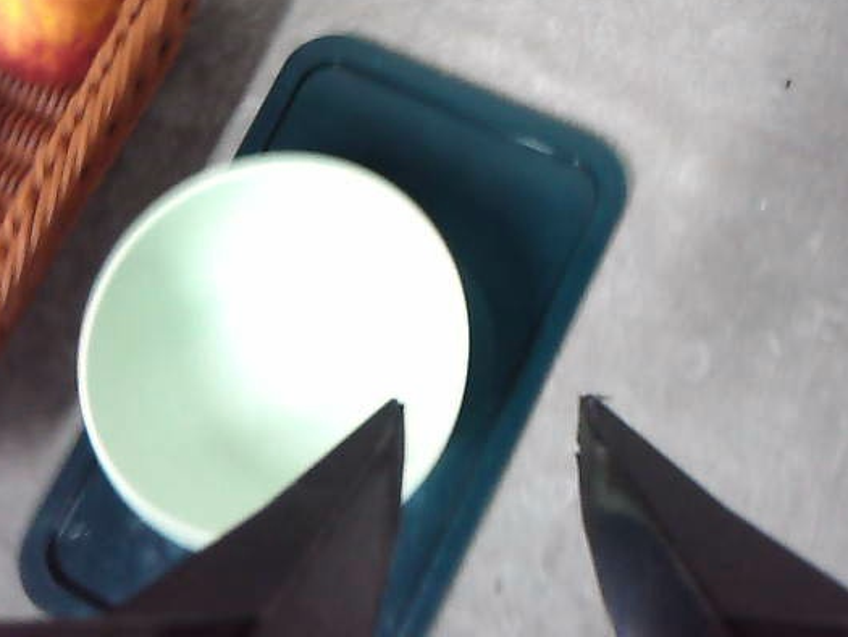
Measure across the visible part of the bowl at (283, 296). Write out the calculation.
True size: about 13.4 cm
Opposite edges: (79, 388), (462, 294)
Apparent size = sqrt((462 - 79)^2 + (388 - 294)^2) = 394 px
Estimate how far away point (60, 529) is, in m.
0.30
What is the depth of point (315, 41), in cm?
32.6
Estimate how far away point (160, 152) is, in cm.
32.8
